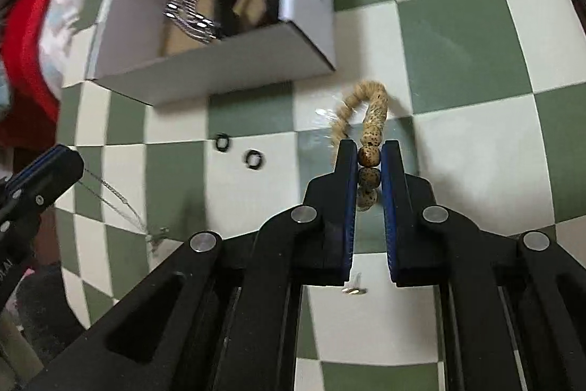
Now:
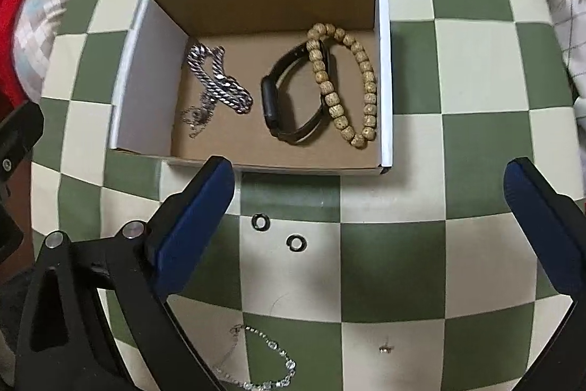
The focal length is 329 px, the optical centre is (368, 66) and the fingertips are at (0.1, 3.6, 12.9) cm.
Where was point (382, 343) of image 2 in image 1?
[352, 285]
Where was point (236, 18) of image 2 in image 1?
out of view
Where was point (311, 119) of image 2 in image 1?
[257, 23]
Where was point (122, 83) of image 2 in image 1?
[101, 30]
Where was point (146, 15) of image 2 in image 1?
out of view
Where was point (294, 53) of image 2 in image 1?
out of view
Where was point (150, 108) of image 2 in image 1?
[128, 48]
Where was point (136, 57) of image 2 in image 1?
[113, 8]
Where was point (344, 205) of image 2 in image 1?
[298, 109]
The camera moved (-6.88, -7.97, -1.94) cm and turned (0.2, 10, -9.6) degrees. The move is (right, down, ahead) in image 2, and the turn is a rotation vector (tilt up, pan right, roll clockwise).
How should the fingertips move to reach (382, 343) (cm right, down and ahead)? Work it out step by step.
In image 1: (352, 285)
Lens distortion: too large to triangulate
Estimated depth ≈ 17.7 cm
Right of the camera ≈ 1.0 cm
Down from the camera ≈ 20.4 cm
Offset = (right, down, depth) - fingertips = (1.0, 20.4, 17.7) - (0.1, 3.6, 12.9) = (0.9, 16.8, 4.8) cm
Is that point where the fingertips would close? no
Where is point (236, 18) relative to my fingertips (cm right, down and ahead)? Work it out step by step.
In image 1: out of view, so can't triangulate
Estimated depth ≈ 24.3 cm
Right of the camera ≈ -10.4 cm
Down from the camera ≈ -3.8 cm
Offset = (right, down, depth) - fingertips = (-10.4, -3.8, 24.3) - (0.1, 3.6, 12.9) = (-10.5, -7.4, 11.4) cm
Is that point where the fingertips would close? no
